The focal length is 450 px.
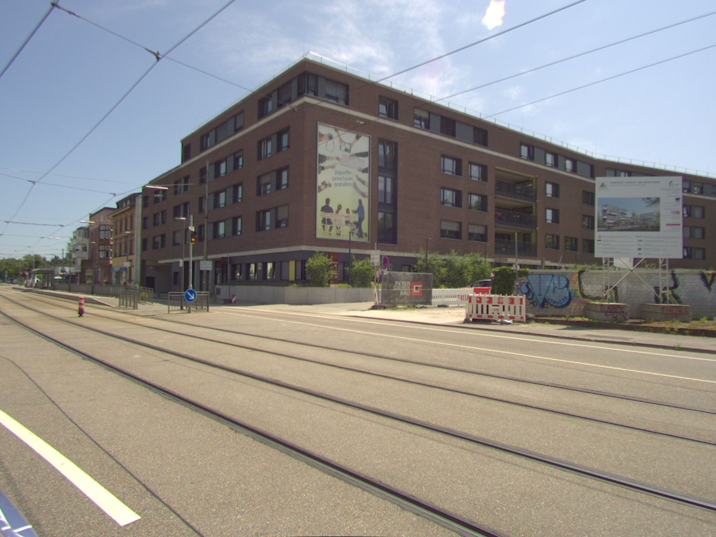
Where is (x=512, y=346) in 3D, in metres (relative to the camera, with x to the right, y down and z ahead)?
(3.84, 1.88, 11.28)

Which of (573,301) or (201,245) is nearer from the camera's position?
(573,301)

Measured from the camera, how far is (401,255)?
1473 inches

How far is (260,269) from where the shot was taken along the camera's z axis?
3628 cm

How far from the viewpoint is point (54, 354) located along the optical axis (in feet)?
28.9

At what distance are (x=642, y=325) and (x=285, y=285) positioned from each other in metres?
21.9

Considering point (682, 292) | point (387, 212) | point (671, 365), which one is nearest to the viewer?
point (671, 365)

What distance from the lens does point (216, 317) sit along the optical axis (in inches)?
726

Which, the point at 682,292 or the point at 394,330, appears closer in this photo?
the point at 394,330

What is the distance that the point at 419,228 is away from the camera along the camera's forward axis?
38714 mm

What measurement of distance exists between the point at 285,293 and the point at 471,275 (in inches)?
707

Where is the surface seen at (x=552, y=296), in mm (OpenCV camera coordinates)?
(7972, 1106, 18641)

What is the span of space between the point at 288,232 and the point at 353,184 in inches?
249

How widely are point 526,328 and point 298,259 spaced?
760 inches

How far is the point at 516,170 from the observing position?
47495 millimetres

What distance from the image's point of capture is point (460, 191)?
4212cm

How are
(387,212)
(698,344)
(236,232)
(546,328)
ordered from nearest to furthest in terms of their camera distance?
(698,344) < (546,328) < (387,212) < (236,232)

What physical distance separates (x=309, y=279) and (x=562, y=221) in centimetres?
3479

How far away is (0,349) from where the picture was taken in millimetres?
9065

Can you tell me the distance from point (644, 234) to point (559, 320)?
4448mm

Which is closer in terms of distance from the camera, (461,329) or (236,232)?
(461,329)

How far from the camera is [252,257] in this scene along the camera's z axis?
37.3 m

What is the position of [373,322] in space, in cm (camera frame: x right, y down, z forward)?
(61, 216, 1835)
